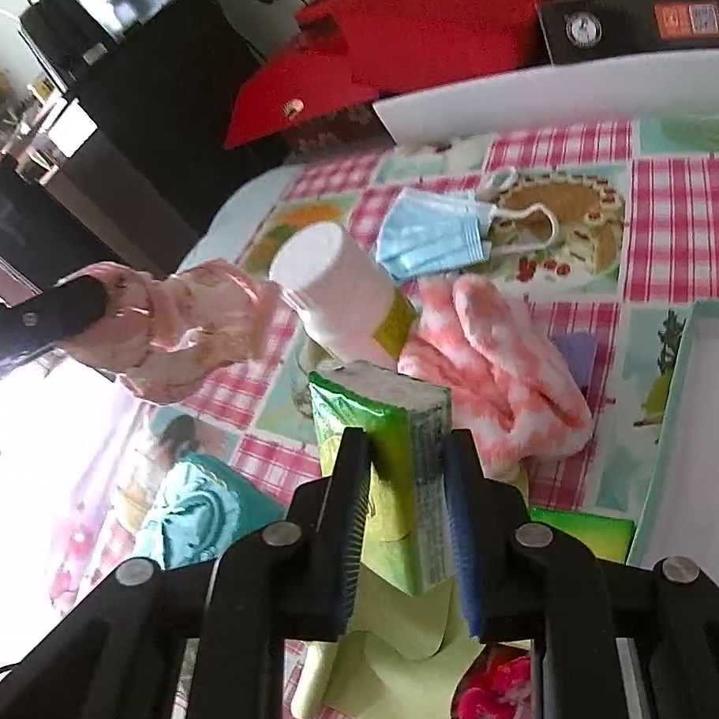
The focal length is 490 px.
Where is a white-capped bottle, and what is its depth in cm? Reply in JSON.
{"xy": [341, 287], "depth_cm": 24.8}
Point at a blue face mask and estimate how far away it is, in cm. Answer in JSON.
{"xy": [440, 232], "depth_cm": 33.6}
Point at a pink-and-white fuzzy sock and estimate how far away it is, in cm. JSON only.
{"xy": [495, 375], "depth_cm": 21.7}
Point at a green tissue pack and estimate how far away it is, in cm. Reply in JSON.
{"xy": [392, 454], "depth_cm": 10.7}
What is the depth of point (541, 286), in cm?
29.6
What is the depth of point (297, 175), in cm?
54.8
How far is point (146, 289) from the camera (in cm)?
18.0
